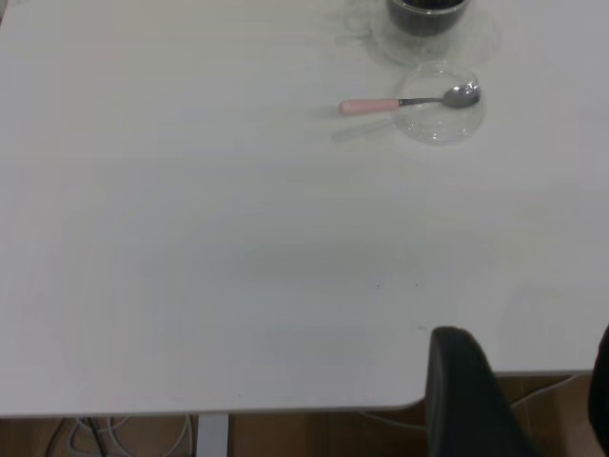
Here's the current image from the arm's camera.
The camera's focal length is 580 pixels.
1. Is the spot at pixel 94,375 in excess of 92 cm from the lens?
nope
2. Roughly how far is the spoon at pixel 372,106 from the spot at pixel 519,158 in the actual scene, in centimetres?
14.4 cm
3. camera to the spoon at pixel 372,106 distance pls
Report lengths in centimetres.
56.2 cm
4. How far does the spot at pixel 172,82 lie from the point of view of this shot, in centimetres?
57.8 cm
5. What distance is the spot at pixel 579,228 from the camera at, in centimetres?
50.8 cm
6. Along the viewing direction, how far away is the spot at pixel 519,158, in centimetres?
53.8 cm
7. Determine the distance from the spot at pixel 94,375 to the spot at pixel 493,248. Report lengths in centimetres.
34.2 cm
